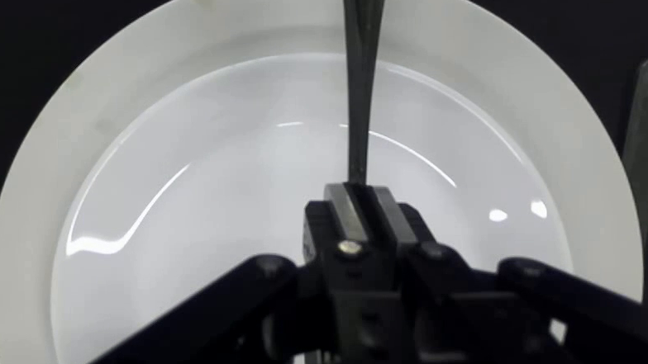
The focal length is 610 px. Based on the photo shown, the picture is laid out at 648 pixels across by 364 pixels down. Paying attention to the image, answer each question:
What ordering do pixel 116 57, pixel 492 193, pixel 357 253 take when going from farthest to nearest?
1. pixel 492 193
2. pixel 116 57
3. pixel 357 253

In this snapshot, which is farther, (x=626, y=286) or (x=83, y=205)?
(x=626, y=286)

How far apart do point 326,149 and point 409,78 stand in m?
0.040

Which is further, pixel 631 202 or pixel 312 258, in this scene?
pixel 631 202

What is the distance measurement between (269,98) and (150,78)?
43mm

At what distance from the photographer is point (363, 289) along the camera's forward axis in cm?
11.8

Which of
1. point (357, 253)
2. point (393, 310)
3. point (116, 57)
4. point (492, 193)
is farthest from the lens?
point (492, 193)

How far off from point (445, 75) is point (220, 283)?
0.133 metres

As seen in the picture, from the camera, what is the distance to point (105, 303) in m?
0.228

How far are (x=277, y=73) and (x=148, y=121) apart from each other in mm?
50

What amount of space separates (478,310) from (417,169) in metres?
0.127

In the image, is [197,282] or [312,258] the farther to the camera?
[197,282]

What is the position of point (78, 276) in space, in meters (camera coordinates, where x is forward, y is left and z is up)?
(0.223, 0.093, -0.036)

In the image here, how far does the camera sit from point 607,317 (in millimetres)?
118

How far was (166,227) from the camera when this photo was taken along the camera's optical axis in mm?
229

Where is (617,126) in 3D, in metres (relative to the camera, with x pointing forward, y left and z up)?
(0.250, -0.113, 0.022)

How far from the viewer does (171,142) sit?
0.219m

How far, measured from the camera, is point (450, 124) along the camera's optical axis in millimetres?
220

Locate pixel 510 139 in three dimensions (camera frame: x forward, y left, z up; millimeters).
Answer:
(221, -65, 15)

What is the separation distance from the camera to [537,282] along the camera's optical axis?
126mm

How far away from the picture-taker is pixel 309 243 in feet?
0.512

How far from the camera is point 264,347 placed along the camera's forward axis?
120 mm

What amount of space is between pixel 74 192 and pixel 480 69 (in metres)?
0.153
